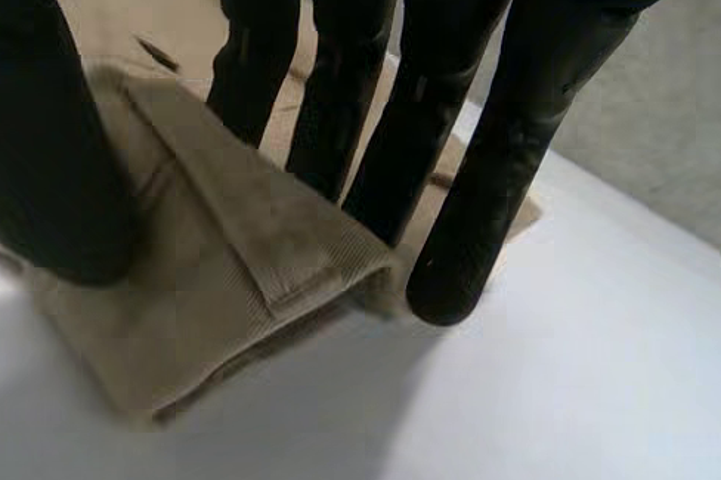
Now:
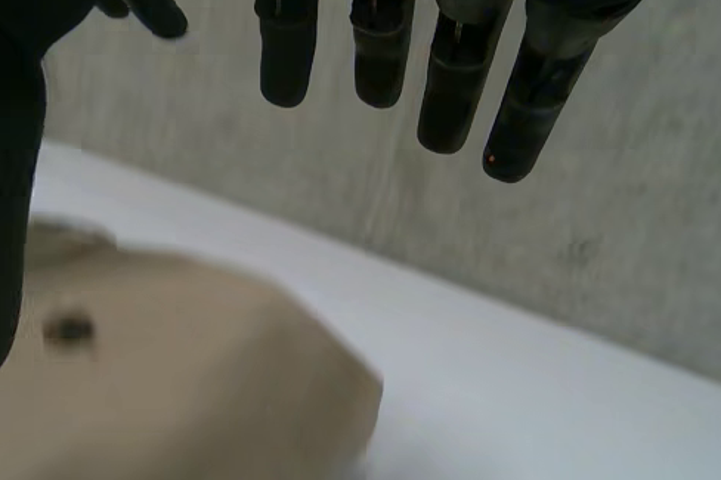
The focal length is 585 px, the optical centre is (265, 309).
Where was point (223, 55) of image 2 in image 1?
out of view
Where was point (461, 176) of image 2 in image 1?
out of view
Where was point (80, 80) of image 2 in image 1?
out of view
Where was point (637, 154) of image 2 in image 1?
out of view
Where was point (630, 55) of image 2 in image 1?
out of view
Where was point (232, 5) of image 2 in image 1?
out of view
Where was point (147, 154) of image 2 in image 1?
out of view
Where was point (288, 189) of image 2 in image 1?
out of view
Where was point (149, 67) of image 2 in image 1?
out of view
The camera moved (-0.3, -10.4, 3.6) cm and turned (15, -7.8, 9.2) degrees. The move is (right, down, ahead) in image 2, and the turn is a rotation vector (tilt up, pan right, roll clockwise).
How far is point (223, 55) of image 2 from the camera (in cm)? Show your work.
Same point in image 1: out of view, so can't triangulate
Depth by eye ≈ 69.7 cm
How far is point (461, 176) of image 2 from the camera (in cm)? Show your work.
Same point in image 1: out of view, so can't triangulate
Depth by eye ≈ 58.5 cm
